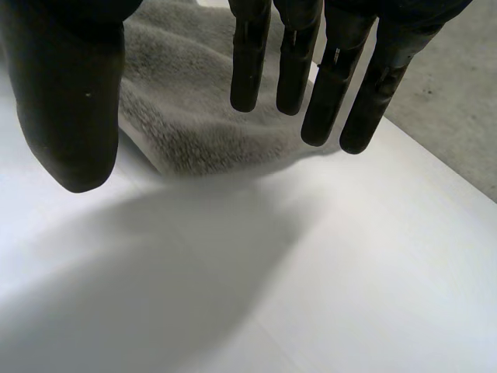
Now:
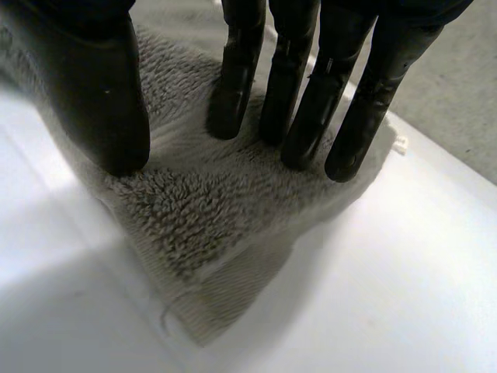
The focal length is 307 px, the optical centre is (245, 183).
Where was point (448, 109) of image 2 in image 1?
[477, 148]
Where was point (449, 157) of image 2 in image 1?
[476, 192]
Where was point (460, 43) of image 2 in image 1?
[494, 89]
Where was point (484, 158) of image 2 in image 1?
out of view
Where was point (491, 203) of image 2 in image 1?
out of view
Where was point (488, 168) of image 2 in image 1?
out of view
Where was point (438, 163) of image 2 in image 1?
[469, 202]
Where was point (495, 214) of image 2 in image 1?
out of view
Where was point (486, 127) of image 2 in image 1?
out of view
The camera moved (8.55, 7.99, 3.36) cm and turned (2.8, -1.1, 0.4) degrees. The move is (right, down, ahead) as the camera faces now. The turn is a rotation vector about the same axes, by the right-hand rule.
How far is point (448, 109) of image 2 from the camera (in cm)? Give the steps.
In image 1: (477, 148)
Lens distortion: small
Corrected for the turn = (477, 148) rotated by (-2.8, 1.1, -0.4) degrees = (485, 161)
Disparity in y = 161 − 109 = 52 px
Pixels from centre = 161 − 183 = -22 px
Depth = (focal length × move down − pixels from centre × move ahead) / disparity = (307 × 7.99 − (-22) × 3.36) / 52 = (2452.93 − (-73.92)) / 52 = 2526.85 / 52 = 48.6 cm
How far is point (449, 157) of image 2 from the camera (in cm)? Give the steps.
In image 1: (476, 192)
Lens distortion: small
Corrected for the turn = (476, 192) rotated by (-2.8, 1.1, -0.4) degrees = (486, 206)
Disparity in y = 206 − 157 = 49 px
Pixels from centre = 206 − 183 = 23 px
Depth = (focal length × move down − pixels from centre × move ahead) / disparity = (307 × 7.99 − 23 × 3.36) / 49 = (2452.93 − 77.28) / 49 = 2375.65 / 49 = 48.5 cm
